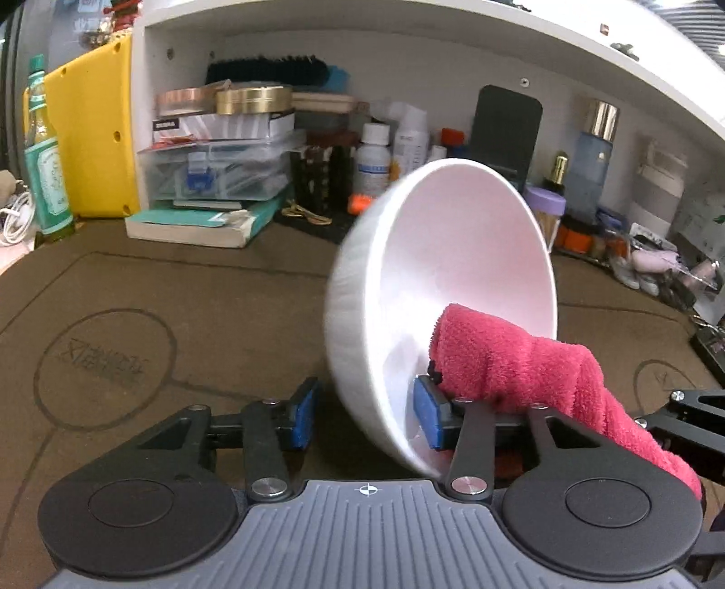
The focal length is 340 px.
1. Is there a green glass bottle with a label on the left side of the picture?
Yes, a green bottle with a label stands at the left.
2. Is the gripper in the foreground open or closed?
Partly open
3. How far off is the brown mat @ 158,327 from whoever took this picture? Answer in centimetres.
18.8
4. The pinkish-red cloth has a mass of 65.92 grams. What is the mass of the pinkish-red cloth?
The cloth has a mass of 65.92 grams.
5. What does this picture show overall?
A black and grey robot gripper is at a tilted white bowl with a pinkish-red cloth in it, above a brown surface with a cluttered white shelf behind.
